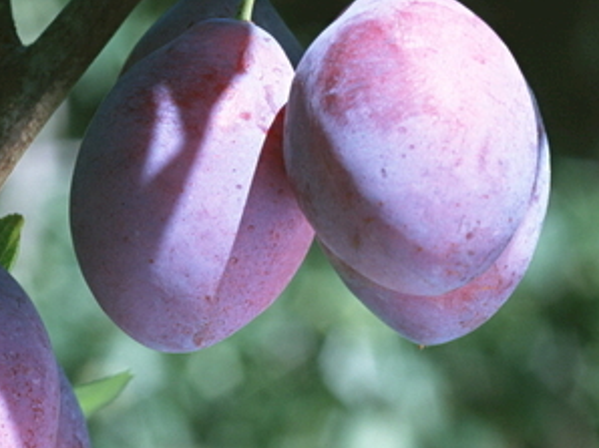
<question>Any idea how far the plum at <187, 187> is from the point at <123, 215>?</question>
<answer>10 millimetres</answer>
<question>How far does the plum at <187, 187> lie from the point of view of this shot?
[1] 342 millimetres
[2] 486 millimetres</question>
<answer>[1] 342 millimetres</answer>
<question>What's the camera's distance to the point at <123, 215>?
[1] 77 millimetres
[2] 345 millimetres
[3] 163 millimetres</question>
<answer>[2] 345 millimetres</answer>
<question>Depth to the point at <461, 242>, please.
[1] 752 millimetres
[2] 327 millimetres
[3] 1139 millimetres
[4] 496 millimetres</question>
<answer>[2] 327 millimetres</answer>
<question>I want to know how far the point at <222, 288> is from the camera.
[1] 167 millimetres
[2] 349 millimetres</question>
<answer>[2] 349 millimetres</answer>
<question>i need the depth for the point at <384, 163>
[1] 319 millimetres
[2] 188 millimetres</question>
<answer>[1] 319 millimetres</answer>
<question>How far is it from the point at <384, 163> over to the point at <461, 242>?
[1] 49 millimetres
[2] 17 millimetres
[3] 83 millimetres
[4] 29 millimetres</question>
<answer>[2] 17 millimetres</answer>
